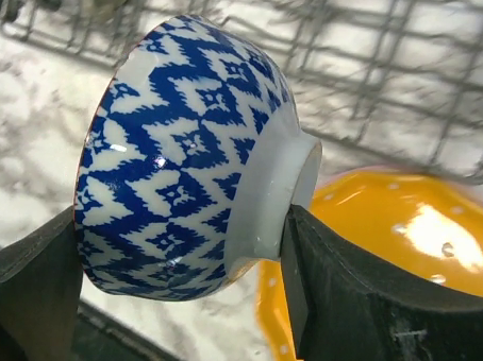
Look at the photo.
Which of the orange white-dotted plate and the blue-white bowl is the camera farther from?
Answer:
the orange white-dotted plate
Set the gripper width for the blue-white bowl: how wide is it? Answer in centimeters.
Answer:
around 6.6cm
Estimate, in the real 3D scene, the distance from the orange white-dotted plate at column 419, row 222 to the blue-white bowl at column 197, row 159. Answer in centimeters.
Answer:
around 25.9cm
